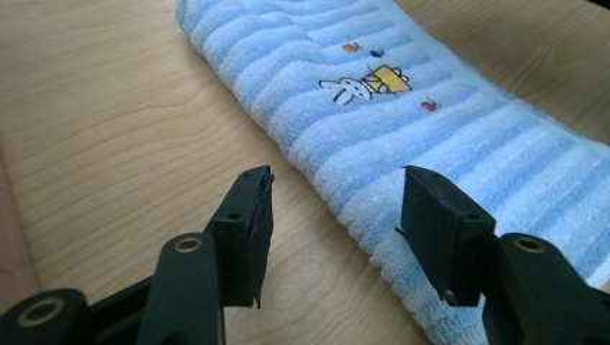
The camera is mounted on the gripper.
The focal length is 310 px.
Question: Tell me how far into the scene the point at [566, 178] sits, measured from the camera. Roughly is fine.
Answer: 14 cm.

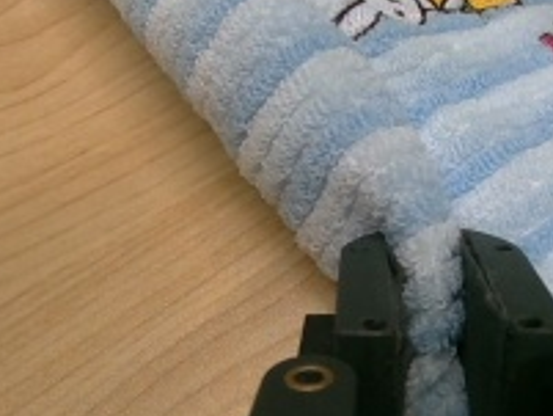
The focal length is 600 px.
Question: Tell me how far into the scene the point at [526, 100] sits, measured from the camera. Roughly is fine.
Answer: 12 cm.

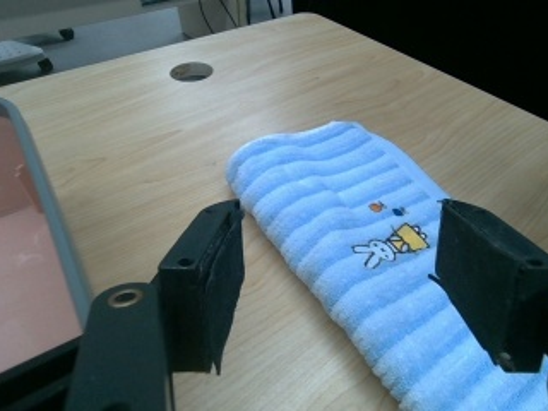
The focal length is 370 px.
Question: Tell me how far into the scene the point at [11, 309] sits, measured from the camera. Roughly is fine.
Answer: 23 cm.

